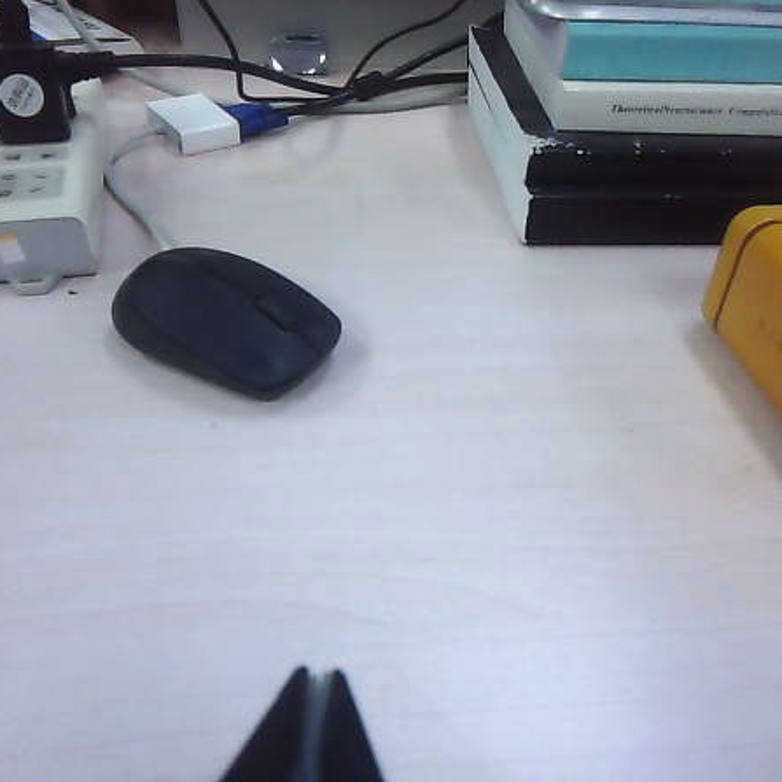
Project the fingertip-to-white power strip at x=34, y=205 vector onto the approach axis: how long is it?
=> Around 28.6 cm
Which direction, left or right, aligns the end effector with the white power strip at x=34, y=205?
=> Left
